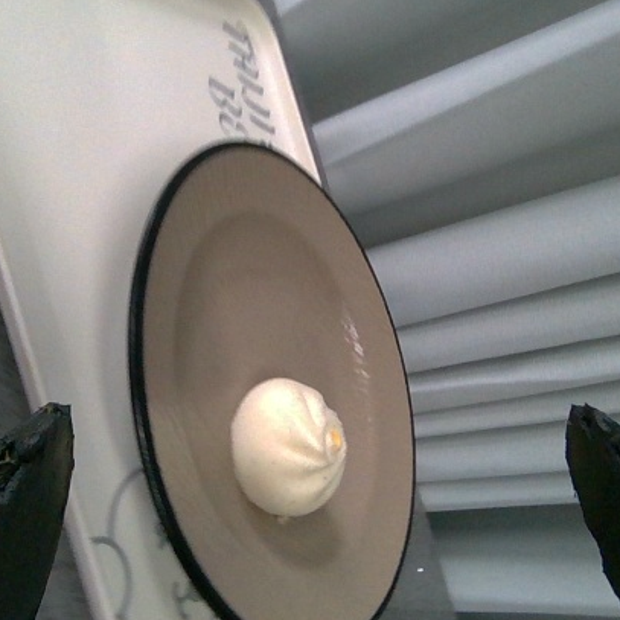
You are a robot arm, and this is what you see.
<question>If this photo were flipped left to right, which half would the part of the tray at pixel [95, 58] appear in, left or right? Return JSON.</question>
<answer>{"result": "right"}</answer>
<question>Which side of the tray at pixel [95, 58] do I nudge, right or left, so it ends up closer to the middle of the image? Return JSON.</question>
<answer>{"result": "left"}</answer>
